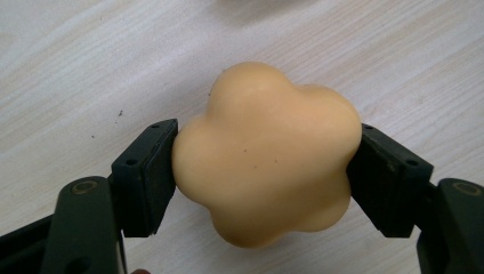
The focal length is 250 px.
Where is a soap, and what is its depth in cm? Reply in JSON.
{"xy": [264, 151], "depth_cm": 7.7}
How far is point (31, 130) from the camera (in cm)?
13.1
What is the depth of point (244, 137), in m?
0.076
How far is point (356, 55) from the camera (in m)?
0.140
